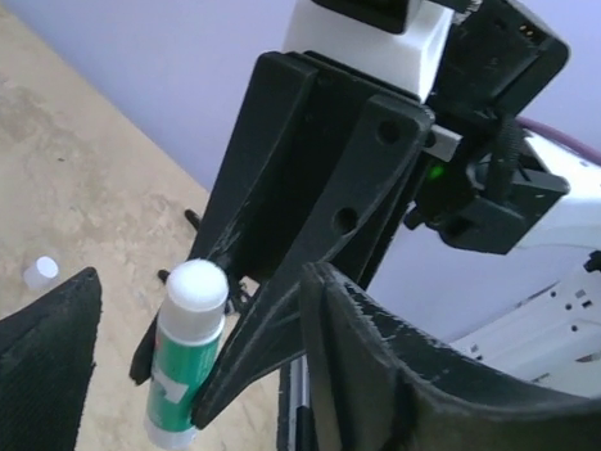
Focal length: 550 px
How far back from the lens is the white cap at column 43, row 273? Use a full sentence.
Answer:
In camera coordinates, the white cap at column 43, row 273 has a depth of 44.3cm.
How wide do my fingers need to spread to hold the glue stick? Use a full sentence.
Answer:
The glue stick is approximately 1.8cm in width.
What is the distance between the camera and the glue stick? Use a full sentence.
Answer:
From the lens, the glue stick is about 15.4cm away.
